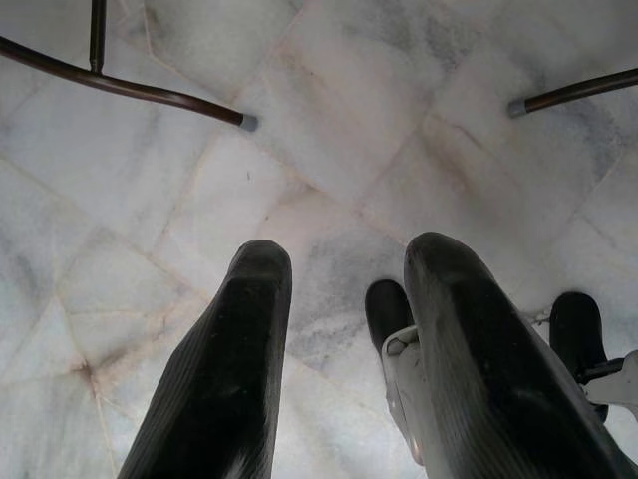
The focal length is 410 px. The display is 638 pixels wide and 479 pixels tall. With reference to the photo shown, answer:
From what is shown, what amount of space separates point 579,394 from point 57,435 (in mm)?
862

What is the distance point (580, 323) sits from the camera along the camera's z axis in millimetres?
593

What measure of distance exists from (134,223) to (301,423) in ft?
1.421

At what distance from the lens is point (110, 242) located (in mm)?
696

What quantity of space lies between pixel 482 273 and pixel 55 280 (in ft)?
2.607

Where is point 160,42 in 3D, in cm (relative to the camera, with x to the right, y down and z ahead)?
(-27.3, -33.8, 69.9)

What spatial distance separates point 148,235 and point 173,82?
263 millimetres

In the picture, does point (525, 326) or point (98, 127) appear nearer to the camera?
point (525, 326)

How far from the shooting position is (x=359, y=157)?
25.89 inches

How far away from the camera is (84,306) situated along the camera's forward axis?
0.698m

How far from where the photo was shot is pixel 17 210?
2.319 ft

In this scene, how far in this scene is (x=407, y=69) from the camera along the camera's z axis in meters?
0.657

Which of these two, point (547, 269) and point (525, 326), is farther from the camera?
point (547, 269)

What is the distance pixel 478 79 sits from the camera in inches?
25.54

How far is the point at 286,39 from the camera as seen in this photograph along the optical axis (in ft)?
2.222

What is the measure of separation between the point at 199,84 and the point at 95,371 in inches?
20.45

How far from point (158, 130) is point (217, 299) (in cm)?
69.5

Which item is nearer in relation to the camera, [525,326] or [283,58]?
[525,326]

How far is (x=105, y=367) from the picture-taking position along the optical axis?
2.278 ft

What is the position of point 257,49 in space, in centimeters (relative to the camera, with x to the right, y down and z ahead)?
(-10.4, -31.7, 68.1)

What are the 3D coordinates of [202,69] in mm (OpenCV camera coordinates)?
(-198, -287, 689)
